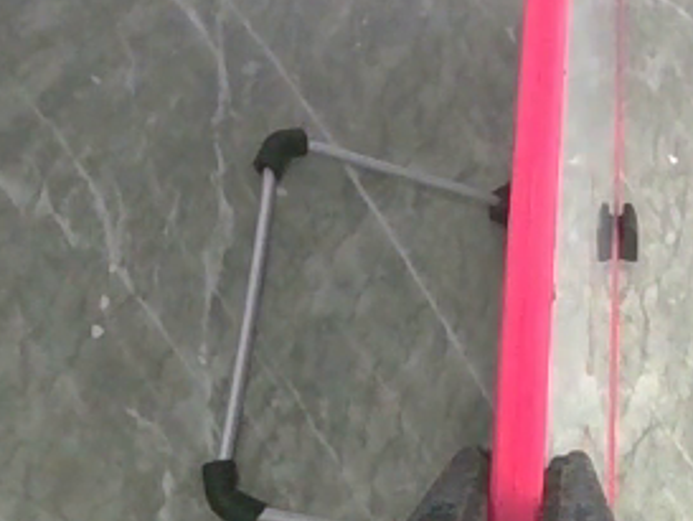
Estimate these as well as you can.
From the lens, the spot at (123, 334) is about 382mm away.
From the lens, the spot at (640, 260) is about 509mm away.
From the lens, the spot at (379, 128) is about 468mm away.
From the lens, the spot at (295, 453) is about 389mm away.
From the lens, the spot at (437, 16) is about 509mm away.
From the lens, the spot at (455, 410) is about 425mm away.
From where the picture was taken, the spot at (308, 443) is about 393mm away.
